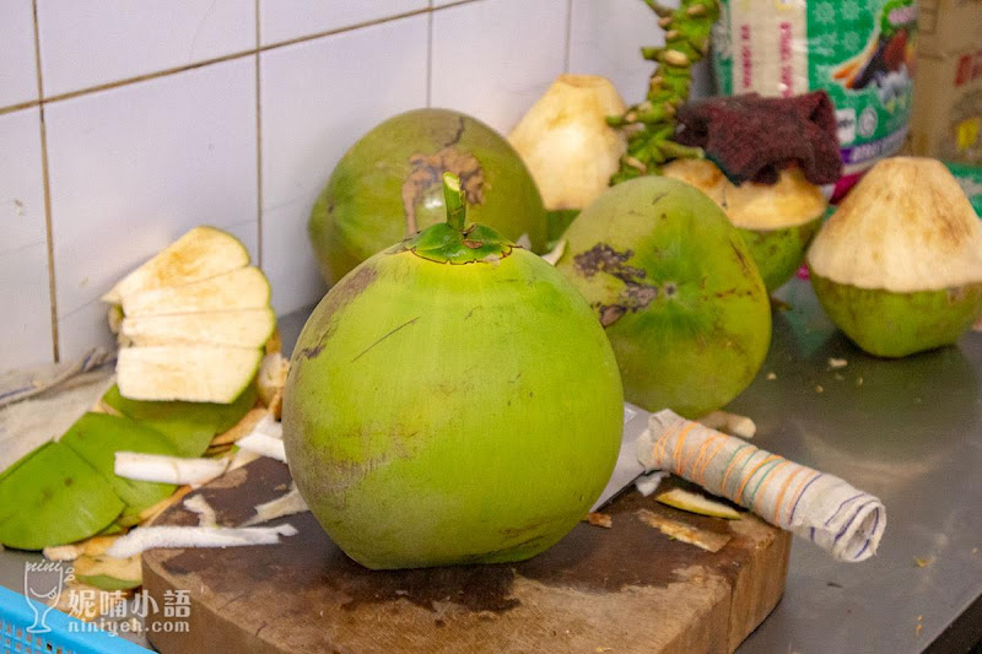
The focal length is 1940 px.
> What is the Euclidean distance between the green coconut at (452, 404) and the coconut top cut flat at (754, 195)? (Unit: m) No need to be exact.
The distance is about 0.6 m.
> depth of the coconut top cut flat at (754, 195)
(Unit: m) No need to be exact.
Approximately 1.6 m.
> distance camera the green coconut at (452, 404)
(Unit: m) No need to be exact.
1.1 m from the camera.
